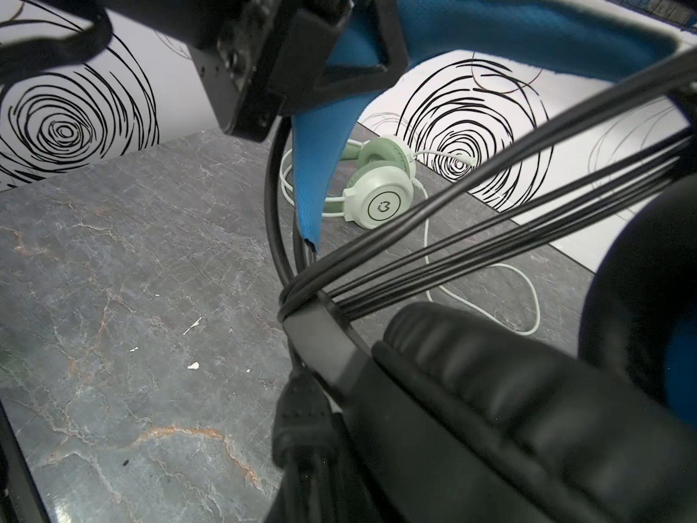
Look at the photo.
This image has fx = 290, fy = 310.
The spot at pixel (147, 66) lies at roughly 47cm from the camera.
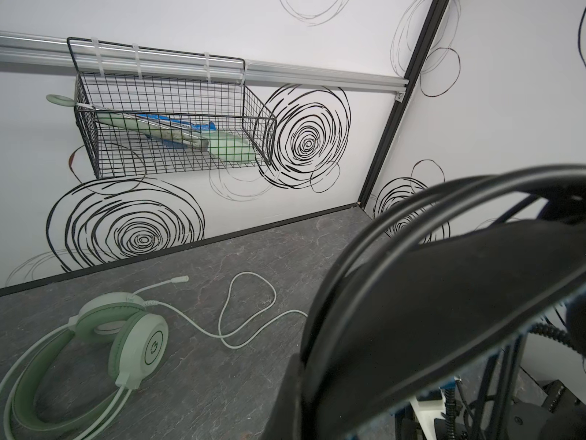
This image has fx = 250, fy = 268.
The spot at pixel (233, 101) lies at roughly 53cm from the camera.
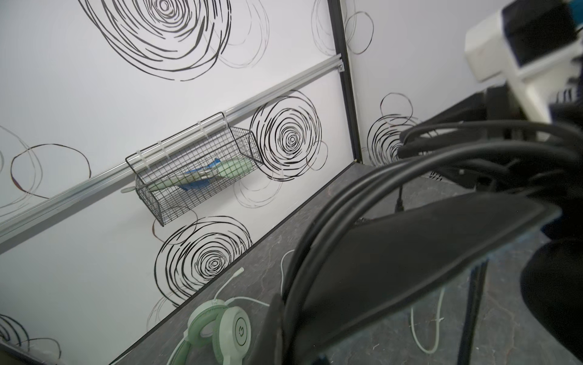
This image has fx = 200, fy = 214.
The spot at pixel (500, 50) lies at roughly 13cm from the camera.
